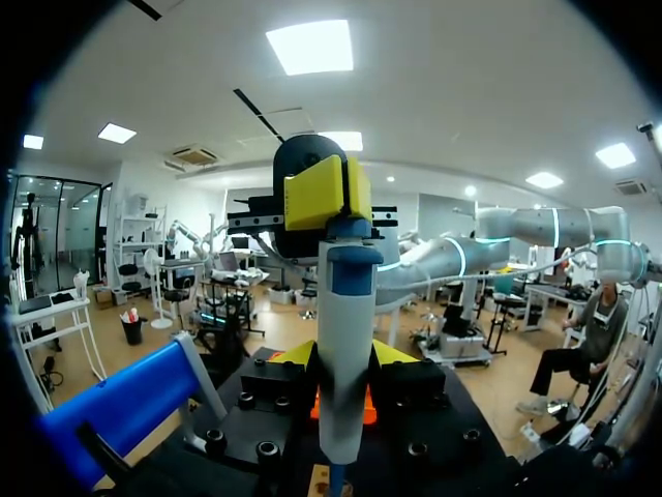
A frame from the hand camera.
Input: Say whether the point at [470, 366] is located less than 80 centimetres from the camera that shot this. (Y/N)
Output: N
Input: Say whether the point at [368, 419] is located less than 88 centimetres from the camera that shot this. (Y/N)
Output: Y
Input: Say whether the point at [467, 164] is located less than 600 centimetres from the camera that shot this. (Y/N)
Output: Y
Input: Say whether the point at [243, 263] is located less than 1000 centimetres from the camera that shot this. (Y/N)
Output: Y
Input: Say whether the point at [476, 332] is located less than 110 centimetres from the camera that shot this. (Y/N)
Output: N
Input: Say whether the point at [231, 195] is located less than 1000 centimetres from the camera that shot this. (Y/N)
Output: Y
